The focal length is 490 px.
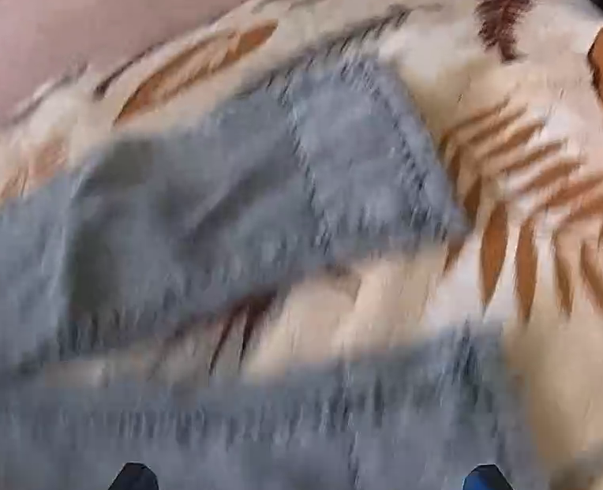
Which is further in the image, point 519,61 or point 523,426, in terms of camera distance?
point 519,61

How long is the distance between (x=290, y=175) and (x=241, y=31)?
27.4 cm

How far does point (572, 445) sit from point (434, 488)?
55 millimetres

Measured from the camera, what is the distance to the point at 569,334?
0.573ft

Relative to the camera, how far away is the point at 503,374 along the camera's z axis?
0.164 meters

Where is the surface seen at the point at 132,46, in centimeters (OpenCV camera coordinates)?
(-21.3, -26.6, 56.6)

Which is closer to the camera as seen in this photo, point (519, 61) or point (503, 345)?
point (503, 345)

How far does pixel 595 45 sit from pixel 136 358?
0.377m

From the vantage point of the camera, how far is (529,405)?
0.161 m

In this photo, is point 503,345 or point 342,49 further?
point 342,49

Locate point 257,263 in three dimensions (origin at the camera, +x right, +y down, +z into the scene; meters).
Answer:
(-0.022, 0.009, 0.240)

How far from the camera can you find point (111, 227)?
259mm

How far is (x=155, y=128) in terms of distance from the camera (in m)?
0.373

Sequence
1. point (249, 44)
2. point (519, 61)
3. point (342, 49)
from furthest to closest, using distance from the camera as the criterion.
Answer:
point (249, 44), point (342, 49), point (519, 61)

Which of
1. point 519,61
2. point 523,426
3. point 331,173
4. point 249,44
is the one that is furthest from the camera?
point 249,44

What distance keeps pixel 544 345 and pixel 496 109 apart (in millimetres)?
161

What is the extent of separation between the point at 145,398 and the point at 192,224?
0.095 meters

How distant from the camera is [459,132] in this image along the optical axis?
268mm

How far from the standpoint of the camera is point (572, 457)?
0.142 meters

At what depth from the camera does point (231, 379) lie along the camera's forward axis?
20.5cm

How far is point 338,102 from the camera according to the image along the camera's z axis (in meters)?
0.286

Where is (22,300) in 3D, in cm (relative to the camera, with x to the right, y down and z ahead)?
(-17.3, 2.7, 26.3)

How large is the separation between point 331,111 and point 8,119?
1.577ft
